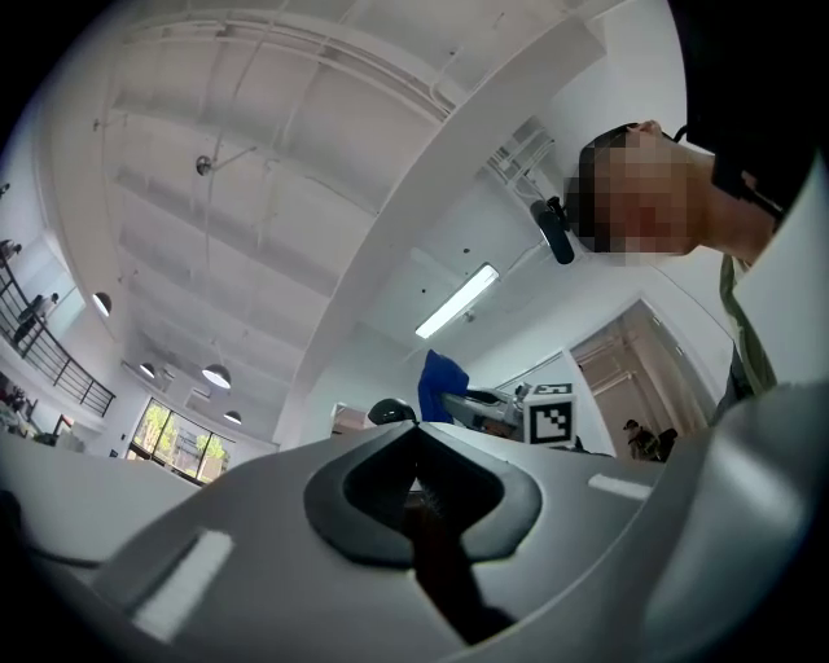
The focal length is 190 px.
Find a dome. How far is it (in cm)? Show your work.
Location: (391, 412)
Edges: (369, 412), (412, 409)
Span in the image = √((412 − 369)² + (412 − 409)²) = 43 px
Physical span ≈ 5.2 cm
Depth = focal length × physical span / span in the image = 190 × 5.2 / 43 = 23.0 cm
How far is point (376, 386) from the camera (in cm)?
321.1
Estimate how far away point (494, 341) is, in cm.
282.8
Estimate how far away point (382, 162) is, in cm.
165.5
